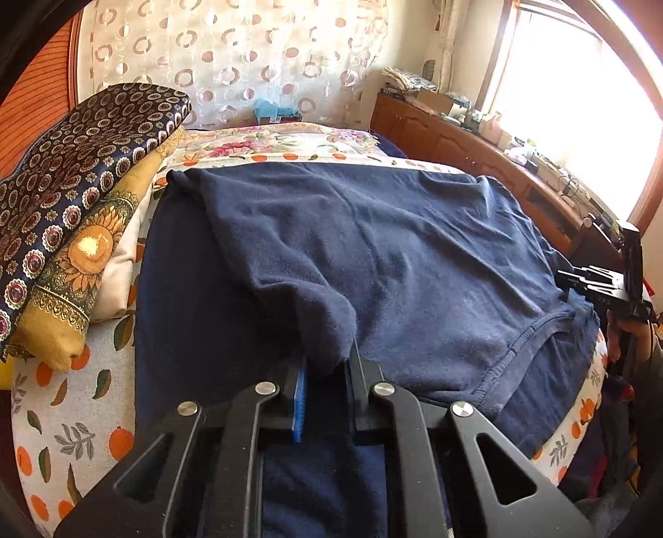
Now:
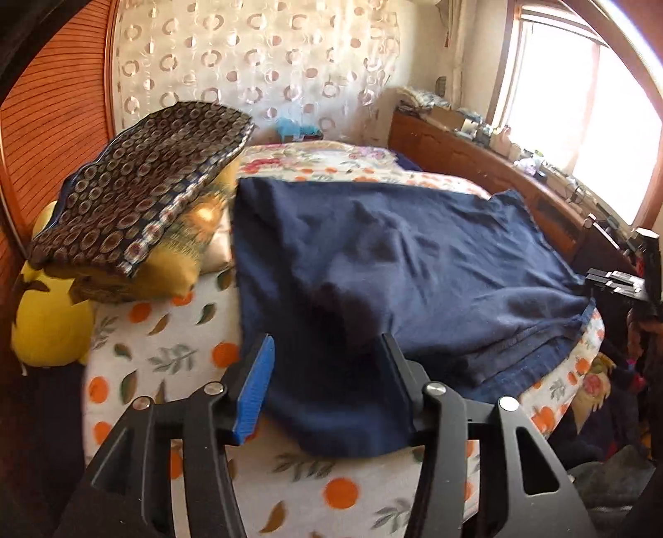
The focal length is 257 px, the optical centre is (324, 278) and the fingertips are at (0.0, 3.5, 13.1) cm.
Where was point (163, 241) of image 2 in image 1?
[36, 294]
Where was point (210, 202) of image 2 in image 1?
[100, 224]
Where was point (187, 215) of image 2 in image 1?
[66, 251]
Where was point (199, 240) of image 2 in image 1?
[77, 288]
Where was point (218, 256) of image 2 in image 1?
[112, 300]
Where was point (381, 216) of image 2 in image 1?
[344, 202]
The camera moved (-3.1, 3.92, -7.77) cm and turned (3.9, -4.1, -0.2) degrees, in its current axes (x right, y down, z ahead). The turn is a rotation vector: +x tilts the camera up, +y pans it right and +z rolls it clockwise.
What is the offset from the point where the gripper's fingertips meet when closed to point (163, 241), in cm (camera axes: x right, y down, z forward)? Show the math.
Match in image 1: (36, 294)
Lens distortion: too large to triangulate
Depth by eye ≈ 15.1 cm
Right of the camera ≈ -11.1 cm
Down from the camera ≈ -2.5 cm
Offset = (right, down, depth) - fingertips = (-11.1, -2.5, 15.1) - (0.0, 3.5, 13.1) = (-11.1, -6.0, 2.0) cm
Would closing now pinch that exact spot? no
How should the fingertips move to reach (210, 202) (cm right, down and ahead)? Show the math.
Match in image 1: (100, 224)
Lens distortion: too large to triangulate
Depth by eye ≈ 19.8 cm
Right of the camera ≈ -9.8 cm
Down from the camera ≈ -6.5 cm
Offset = (right, down, depth) - fingertips = (-9.8, -6.5, 19.8) - (0.0, 3.5, 13.1) = (-9.8, -10.0, 6.7) cm
Would closing now pinch that exact spot? no
